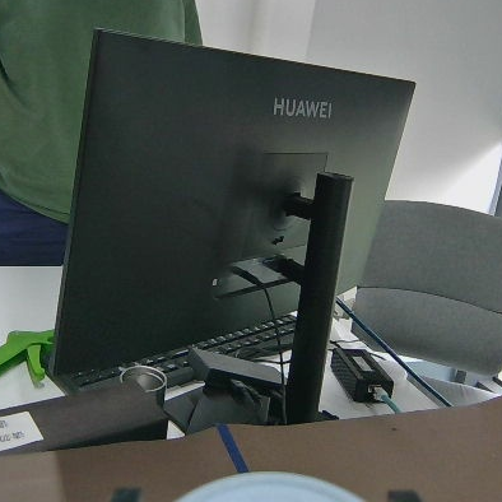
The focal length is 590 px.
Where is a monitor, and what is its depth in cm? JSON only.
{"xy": [200, 138], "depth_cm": 56.1}
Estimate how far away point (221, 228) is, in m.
0.62
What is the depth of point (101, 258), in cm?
53.2
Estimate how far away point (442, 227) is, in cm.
160.0
